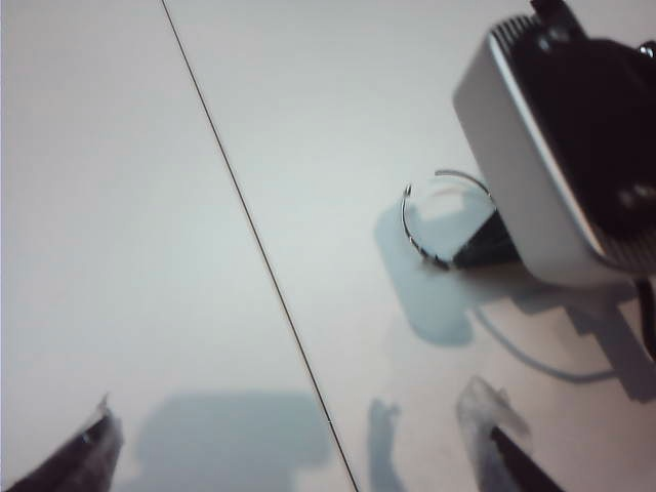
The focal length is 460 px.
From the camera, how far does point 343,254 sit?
247mm

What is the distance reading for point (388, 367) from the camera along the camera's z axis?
221mm

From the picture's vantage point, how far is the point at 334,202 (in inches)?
10.27

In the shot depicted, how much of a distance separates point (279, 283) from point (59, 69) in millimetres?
225

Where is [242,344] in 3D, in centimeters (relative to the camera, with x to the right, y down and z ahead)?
(-4.7, 4.8, 23.1)

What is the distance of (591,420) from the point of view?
0.206m

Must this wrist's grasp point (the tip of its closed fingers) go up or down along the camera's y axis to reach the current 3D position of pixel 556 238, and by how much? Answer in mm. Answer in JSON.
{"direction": "up", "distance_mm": 40}

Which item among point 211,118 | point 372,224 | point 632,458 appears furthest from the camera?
point 211,118

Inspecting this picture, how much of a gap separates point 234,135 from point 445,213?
0.136 metres

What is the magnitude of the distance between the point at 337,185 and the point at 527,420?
0.499 ft

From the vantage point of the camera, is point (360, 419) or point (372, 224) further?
point (372, 224)

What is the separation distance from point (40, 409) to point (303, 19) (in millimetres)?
281

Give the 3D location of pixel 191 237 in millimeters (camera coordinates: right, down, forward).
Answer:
(-81, -6, 258)

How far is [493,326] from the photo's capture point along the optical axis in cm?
22.6

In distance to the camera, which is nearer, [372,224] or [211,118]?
[372,224]

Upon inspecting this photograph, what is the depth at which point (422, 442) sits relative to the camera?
20.7 centimetres

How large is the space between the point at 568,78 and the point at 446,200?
14.7cm

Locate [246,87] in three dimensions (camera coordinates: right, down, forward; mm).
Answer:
(-58, -103, 300)

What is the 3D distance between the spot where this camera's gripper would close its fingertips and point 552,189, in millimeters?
78

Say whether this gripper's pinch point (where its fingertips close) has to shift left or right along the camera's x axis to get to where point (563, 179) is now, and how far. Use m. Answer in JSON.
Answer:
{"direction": "right", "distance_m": 0.059}

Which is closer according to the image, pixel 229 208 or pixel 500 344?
pixel 500 344

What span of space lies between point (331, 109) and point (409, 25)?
0.280 ft

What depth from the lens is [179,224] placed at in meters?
0.261

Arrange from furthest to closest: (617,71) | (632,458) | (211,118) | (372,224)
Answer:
1. (211,118)
2. (372,224)
3. (632,458)
4. (617,71)

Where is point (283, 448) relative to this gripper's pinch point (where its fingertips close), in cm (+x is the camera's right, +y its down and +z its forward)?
(-1.5, 5.3, 11.5)

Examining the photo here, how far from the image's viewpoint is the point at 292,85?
298mm

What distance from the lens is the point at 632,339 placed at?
220 mm
